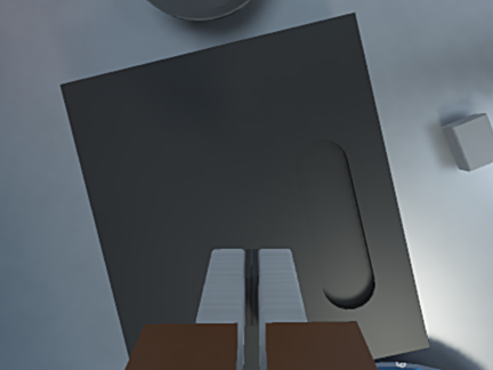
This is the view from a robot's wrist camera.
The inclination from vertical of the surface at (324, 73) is 90 degrees.
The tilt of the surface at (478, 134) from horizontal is 0 degrees.
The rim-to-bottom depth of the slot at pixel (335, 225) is 0.7 cm.
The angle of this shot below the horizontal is 81 degrees.
